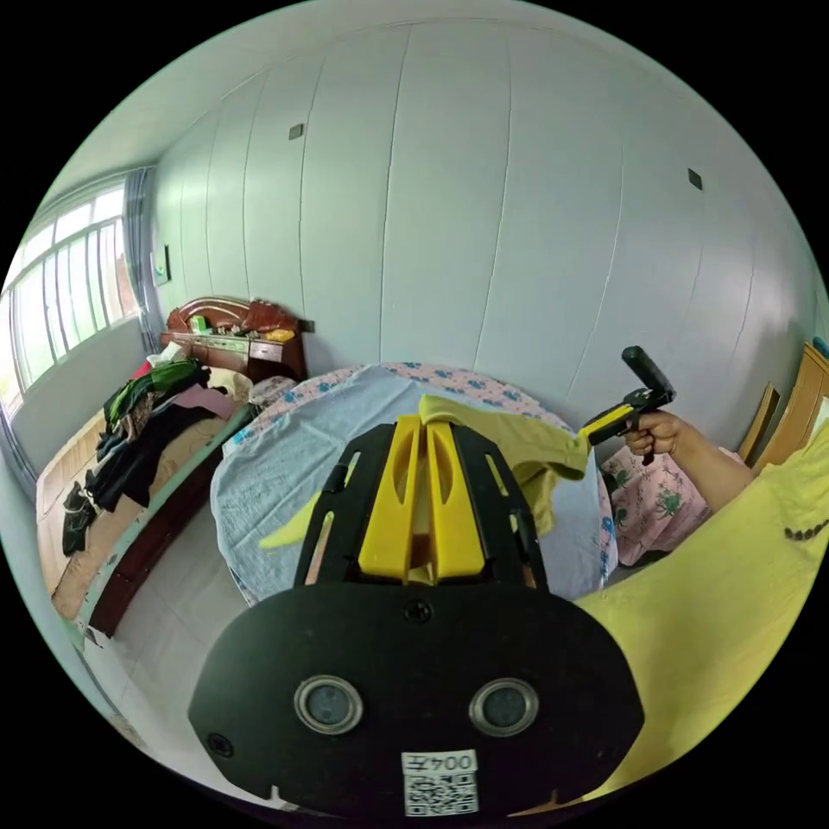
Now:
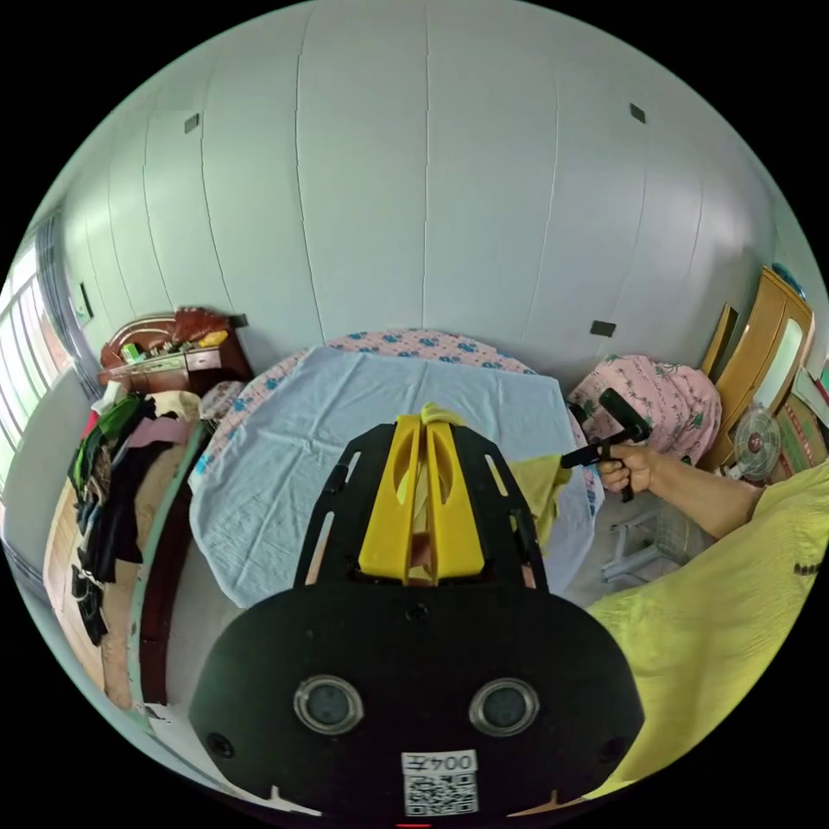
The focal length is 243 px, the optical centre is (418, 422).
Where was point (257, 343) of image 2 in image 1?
[319, 350]
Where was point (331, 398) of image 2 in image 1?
[375, 412]
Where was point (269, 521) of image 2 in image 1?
[287, 501]
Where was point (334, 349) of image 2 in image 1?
[388, 371]
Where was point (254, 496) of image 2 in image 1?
[280, 476]
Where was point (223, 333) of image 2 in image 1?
[290, 333]
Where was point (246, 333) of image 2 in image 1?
[311, 339]
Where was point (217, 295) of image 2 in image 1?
[293, 297]
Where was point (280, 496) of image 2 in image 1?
[303, 483]
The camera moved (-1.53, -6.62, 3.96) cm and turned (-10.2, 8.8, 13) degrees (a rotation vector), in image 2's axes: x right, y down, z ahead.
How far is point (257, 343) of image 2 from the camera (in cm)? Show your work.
Match in image 1: (319, 350)
Lens distortion: too large to triangulate
Depth ≈ 149.6 cm
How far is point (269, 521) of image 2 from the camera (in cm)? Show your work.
Match in image 1: (287, 501)
Lens distortion: too large to triangulate
Depth ≈ 60.8 cm
